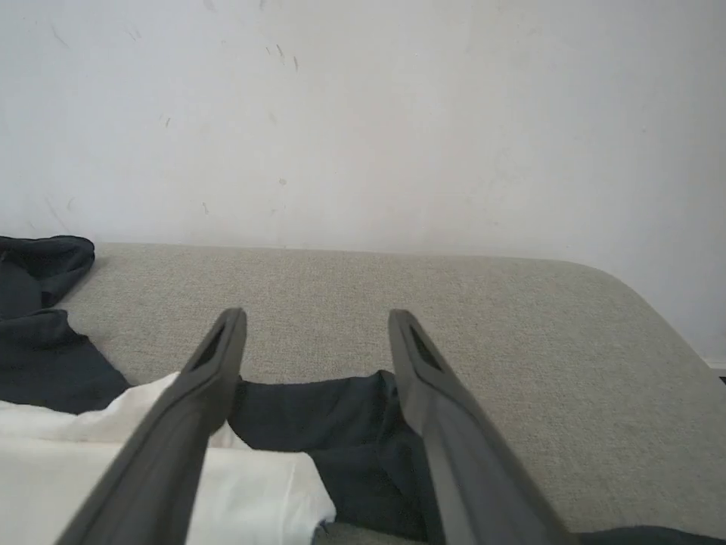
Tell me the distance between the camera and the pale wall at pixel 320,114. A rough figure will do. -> 18 inches.
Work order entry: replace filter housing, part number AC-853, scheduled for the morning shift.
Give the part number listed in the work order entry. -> The part number is AC-853.
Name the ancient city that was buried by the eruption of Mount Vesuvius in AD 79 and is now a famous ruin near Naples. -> Pompeii
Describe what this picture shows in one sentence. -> Two dark gripper fingers reach over dark and white pieces of cloth lying on a grey-beige fabric surface, with a scuffed white wall behind.
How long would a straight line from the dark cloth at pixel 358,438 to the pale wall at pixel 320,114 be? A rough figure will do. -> 15 inches.
